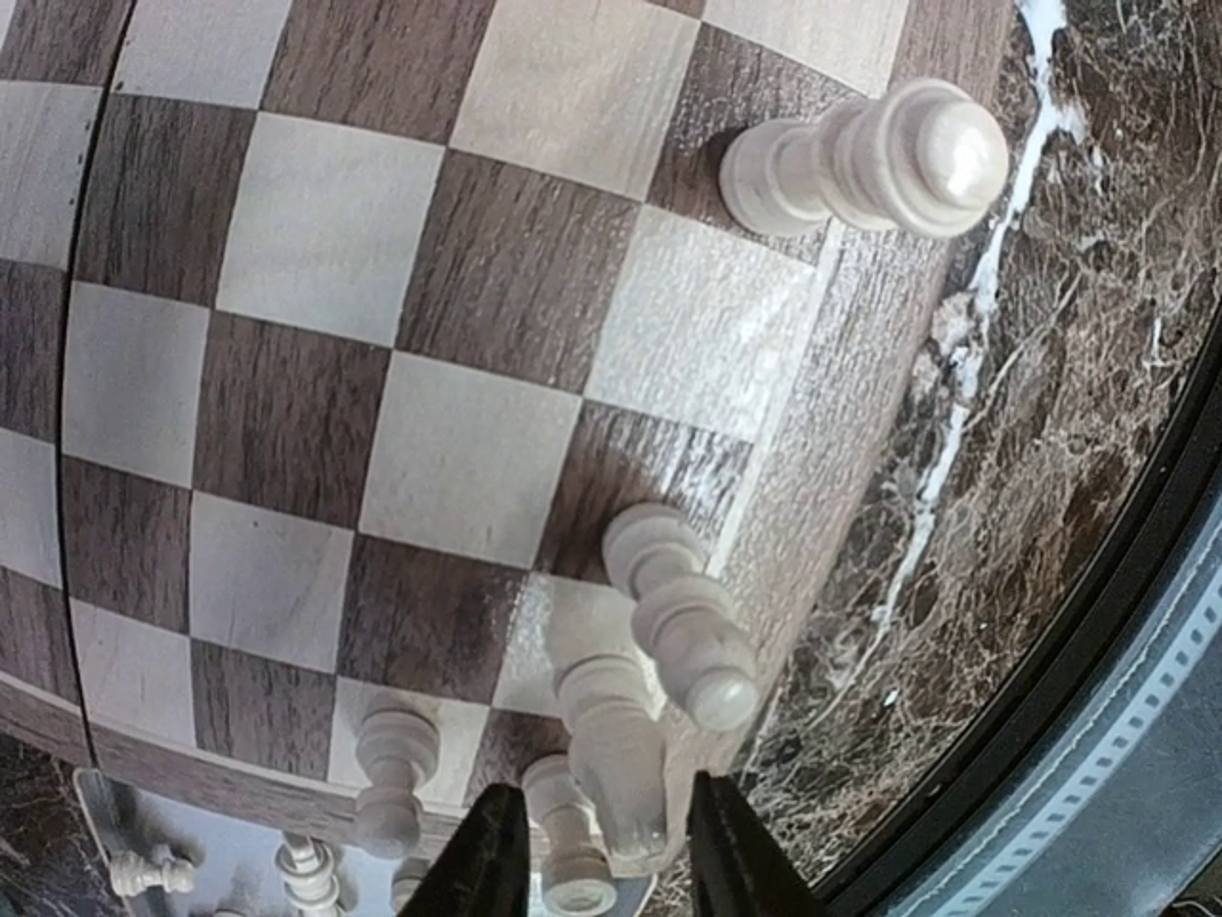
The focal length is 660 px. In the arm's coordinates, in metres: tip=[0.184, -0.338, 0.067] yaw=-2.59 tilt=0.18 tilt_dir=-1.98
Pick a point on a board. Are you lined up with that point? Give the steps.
Board: at (325, 230)
Spot straight below the gripper: (610, 808)
Offset right in the image ≈ -0.037 m
Offset up in the image ≈ 0.086 m
Image right, in the arm's axes = (cos(yaw), sin(yaw)) = (cos(-2.59), sin(-2.59)) = (-0.852, -0.524)
Image up, in the arm's axes = (-sin(yaw), cos(yaw)) = (0.524, -0.852)
Move = offset right · image right + offset up · image up = -0.037 · (-0.852, -0.524) + 0.086 · (0.524, -0.852) = (0.077, -0.054) m
Target = tip + move = (0.184, -0.338) + (0.077, -0.054) = (0.261, -0.392) m
Distance to move = √(0.077² + (-0.054)²) = 0.094 m
Lined up (within 0.02 m)? 0.094 ≥ 0.02, so no
